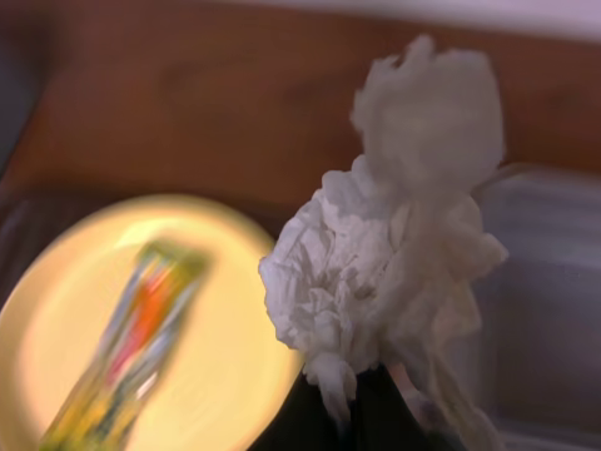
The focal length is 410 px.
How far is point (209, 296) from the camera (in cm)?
26.9
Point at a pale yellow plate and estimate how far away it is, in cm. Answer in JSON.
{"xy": [233, 375], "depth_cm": 25.5}
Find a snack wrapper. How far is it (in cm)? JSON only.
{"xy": [127, 332], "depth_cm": 25.5}
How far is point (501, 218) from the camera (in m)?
0.300
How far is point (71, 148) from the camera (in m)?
0.303
